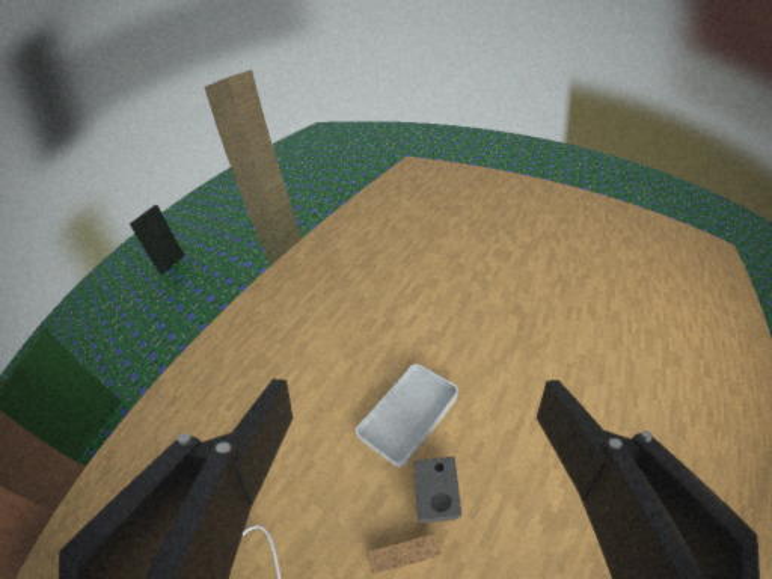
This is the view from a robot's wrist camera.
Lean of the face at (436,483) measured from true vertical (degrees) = 90°
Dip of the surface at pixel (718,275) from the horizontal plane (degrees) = 0°
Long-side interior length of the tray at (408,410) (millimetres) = 126 millimetres
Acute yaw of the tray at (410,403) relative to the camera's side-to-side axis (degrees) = 51°
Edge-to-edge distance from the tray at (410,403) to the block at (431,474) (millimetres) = 17 millimetres
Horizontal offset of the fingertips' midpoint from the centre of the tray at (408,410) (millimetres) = 111 millimetres
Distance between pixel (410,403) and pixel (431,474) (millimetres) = 131 millimetres
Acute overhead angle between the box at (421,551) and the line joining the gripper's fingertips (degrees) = 17°
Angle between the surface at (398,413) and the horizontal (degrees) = 0°
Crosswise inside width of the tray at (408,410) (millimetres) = 72 millimetres
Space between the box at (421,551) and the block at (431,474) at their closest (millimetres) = 13 millimetres
